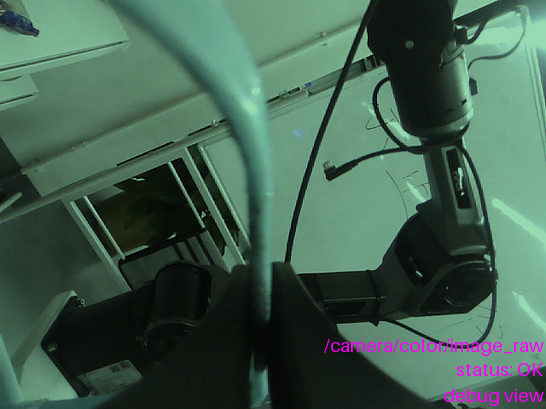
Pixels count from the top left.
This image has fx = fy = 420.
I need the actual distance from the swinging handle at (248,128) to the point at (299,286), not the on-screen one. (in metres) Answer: about 0.041 m
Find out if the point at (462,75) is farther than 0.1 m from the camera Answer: yes
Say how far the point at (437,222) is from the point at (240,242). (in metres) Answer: about 0.892 m
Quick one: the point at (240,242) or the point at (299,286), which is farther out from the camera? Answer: the point at (240,242)
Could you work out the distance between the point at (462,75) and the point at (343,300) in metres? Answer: about 0.247 m
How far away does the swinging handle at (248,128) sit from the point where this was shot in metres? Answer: about 0.085 m
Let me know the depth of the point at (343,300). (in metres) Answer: about 0.447 m
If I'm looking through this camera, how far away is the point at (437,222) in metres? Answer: about 0.409 m
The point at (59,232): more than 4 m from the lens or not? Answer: no
